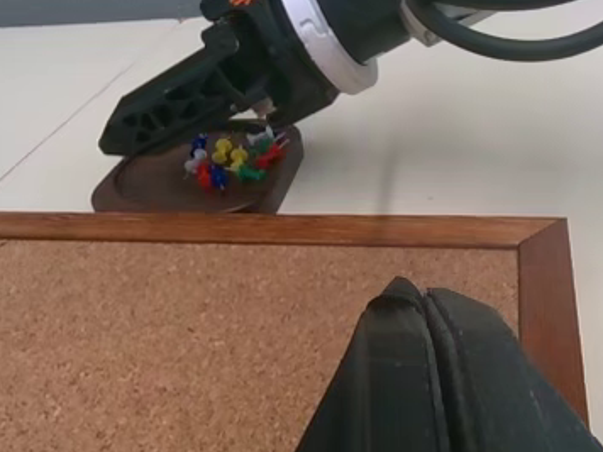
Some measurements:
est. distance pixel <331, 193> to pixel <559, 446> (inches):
9
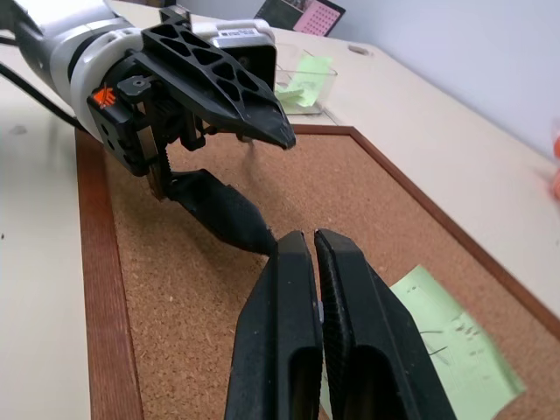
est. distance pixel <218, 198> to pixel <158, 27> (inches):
4
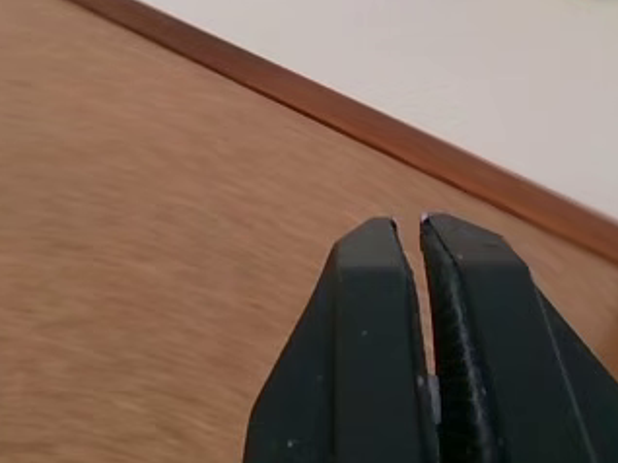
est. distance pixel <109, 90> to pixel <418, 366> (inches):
9
